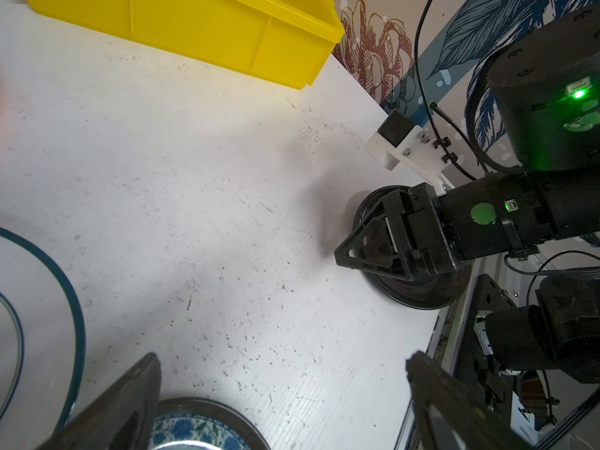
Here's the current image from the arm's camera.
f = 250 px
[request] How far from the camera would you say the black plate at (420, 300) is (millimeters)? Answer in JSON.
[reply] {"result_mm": 313}
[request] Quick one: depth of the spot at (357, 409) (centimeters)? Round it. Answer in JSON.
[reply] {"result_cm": 23}
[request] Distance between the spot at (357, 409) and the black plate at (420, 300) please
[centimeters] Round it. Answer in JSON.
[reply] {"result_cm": 14}
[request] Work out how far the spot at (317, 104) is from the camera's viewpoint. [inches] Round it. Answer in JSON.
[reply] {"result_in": 16}
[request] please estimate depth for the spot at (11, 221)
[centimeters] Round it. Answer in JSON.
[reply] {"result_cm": 16}
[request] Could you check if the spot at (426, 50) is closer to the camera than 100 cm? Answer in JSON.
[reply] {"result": true}
